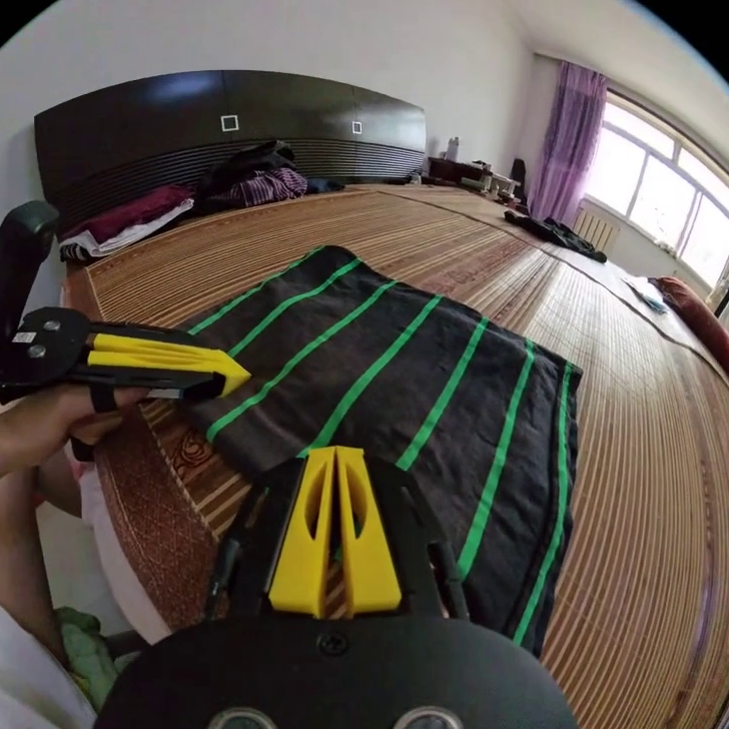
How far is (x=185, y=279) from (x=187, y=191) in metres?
0.489

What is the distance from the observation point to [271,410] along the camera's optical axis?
0.219m

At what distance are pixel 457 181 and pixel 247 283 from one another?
7.501 feet

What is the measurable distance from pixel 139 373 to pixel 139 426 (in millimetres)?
73

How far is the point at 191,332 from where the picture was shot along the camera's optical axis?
28.8cm

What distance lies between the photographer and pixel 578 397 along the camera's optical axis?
0.291 m

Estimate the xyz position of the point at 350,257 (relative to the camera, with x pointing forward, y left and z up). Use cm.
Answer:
(41.8, 1.8, 16.2)

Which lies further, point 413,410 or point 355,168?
point 355,168

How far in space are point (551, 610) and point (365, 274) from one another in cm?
41.9

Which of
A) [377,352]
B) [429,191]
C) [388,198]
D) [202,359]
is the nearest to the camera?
[202,359]

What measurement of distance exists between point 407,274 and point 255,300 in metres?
0.246

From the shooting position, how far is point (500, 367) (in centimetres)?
28.4

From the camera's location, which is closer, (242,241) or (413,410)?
(413,410)

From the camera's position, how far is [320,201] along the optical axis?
0.816m

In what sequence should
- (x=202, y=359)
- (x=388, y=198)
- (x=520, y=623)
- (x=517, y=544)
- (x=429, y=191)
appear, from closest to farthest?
(x=520, y=623) < (x=517, y=544) < (x=202, y=359) < (x=388, y=198) < (x=429, y=191)

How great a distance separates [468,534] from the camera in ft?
0.501

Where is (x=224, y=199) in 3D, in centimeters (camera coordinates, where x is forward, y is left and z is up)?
(76.9, 42.3, 54.9)

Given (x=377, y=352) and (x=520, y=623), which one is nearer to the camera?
(x=520, y=623)

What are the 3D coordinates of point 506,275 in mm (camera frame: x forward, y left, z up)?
(534, -287, 187)

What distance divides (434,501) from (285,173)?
1.059 metres

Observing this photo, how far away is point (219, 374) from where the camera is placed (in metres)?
0.214

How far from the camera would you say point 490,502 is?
6.81 inches

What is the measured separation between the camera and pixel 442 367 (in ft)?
0.896
